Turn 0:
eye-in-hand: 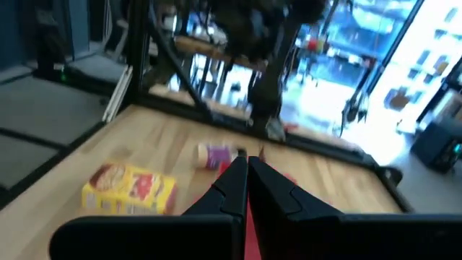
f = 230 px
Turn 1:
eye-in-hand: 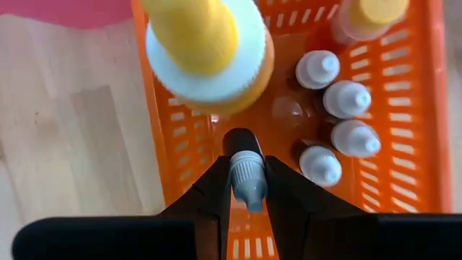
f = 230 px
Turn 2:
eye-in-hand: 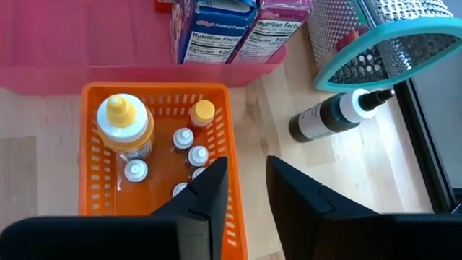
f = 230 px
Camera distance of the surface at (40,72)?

160 millimetres.

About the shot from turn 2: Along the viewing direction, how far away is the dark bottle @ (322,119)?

225 millimetres.

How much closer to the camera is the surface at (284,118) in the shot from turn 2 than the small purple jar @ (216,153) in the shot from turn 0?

208 millimetres.

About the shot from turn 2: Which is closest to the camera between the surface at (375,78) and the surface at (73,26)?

The surface at (73,26).

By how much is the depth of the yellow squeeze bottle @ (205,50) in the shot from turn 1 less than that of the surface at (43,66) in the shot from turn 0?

591 millimetres.

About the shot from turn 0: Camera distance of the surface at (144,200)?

339 millimetres.

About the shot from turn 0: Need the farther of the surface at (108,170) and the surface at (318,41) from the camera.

The surface at (318,41).

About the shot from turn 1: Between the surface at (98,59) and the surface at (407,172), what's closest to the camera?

The surface at (407,172).

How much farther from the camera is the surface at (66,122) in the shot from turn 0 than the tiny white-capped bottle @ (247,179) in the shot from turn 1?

429 millimetres.

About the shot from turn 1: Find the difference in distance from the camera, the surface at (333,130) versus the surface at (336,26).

22 millimetres.

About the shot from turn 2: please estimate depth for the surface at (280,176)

86 millimetres.

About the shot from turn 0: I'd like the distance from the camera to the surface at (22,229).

301 millimetres.

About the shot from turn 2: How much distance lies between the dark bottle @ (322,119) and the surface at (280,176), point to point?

158 millimetres.

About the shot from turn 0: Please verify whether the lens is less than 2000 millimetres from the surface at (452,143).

No.

